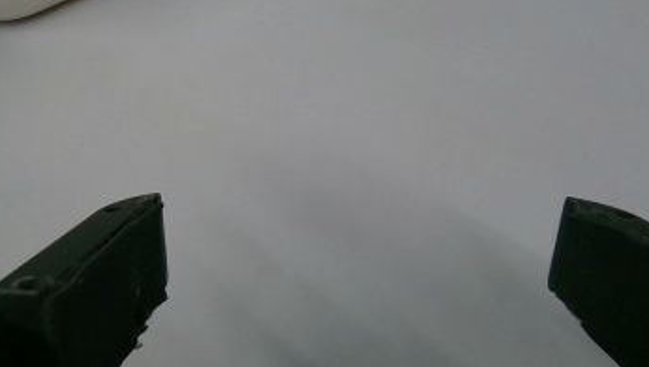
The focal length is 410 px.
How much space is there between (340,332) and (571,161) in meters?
0.117

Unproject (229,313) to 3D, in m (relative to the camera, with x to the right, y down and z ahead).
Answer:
(-0.032, 0.044, 0.138)

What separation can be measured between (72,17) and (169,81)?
0.116 metres

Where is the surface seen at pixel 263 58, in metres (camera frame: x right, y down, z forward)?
(-0.034, -0.070, 0.226)

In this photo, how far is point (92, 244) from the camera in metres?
0.067

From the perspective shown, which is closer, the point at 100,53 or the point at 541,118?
the point at 541,118

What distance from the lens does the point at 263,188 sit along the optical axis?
170 millimetres

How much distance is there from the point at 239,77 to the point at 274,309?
0.131 metres

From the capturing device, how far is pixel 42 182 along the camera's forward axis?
0.588ft

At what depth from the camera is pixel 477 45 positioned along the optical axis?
0.721 feet

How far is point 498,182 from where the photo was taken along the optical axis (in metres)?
0.164

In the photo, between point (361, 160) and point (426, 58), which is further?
point (426, 58)

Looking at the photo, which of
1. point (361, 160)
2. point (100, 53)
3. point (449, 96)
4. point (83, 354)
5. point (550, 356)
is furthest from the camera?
point (100, 53)

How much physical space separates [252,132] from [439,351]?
0.121 metres

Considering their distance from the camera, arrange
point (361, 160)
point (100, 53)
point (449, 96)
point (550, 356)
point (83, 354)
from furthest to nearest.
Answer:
point (100, 53) > point (449, 96) > point (361, 160) > point (550, 356) > point (83, 354)

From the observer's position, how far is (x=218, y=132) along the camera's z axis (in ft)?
0.632

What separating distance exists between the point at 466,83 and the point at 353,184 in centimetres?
8.4

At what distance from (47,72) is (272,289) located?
197 millimetres

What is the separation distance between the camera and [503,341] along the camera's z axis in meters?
0.127

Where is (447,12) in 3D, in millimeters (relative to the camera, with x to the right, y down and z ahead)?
(73, -102, 242)

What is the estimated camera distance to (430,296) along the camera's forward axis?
0.137 m

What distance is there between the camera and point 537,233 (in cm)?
14.9

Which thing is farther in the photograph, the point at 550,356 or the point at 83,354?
the point at 550,356
